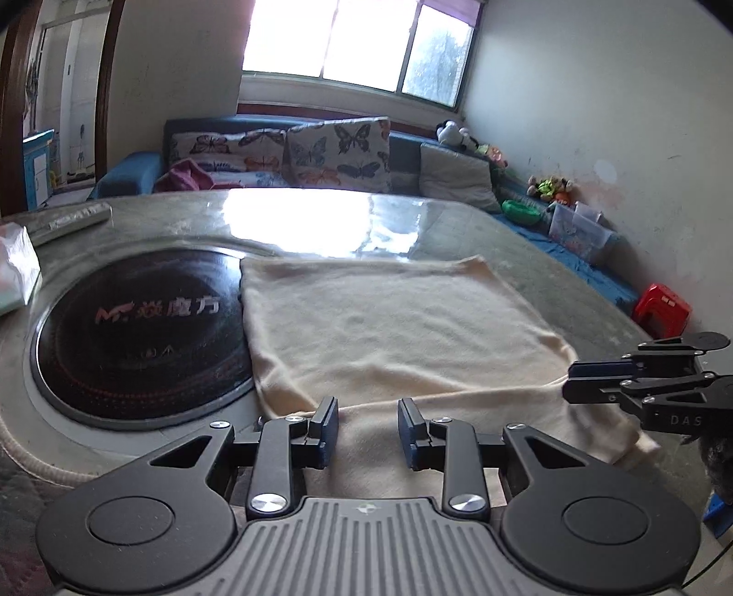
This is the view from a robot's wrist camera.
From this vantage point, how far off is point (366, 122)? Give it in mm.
1705
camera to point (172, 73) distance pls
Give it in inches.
48.1
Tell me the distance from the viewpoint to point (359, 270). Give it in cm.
33.9
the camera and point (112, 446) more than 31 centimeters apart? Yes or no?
No
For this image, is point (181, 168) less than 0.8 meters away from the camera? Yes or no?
No
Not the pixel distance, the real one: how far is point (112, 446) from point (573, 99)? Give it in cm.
278.9
